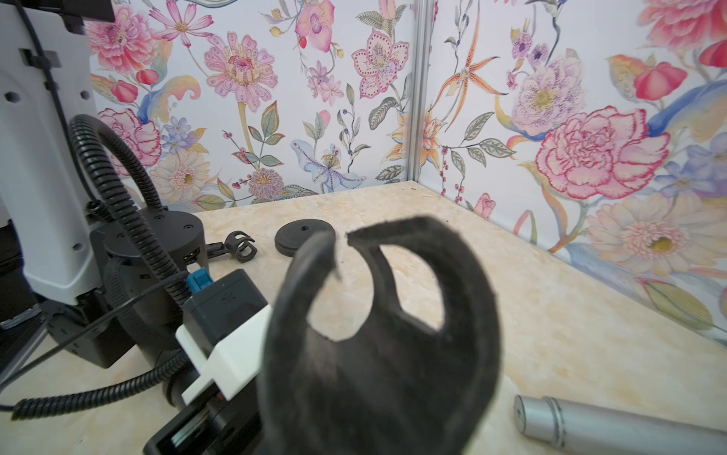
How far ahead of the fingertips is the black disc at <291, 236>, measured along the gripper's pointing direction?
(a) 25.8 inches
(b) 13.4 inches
b
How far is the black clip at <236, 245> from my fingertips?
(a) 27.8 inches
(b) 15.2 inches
b
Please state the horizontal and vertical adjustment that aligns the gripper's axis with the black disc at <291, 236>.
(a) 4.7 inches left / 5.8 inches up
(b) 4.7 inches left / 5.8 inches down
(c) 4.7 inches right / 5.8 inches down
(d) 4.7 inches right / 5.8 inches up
b
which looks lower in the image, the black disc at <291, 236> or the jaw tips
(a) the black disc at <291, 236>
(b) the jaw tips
b
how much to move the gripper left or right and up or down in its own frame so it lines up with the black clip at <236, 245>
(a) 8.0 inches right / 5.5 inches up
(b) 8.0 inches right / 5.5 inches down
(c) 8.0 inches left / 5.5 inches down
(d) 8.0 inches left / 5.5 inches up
c
